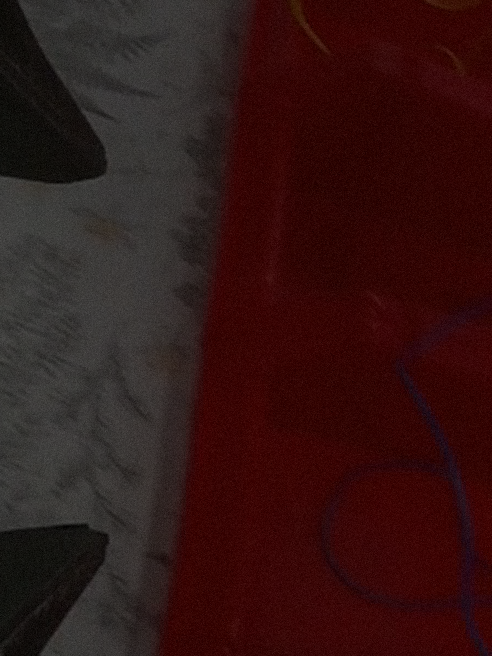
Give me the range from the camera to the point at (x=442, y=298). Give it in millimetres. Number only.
411
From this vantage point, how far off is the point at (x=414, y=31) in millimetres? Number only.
455
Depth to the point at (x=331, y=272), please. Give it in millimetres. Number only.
390
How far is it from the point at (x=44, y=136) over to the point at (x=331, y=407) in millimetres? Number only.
223
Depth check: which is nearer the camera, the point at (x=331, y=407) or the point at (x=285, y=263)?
point at (x=331, y=407)
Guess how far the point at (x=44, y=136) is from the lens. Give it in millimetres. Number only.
119
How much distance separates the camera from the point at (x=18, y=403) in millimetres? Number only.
306
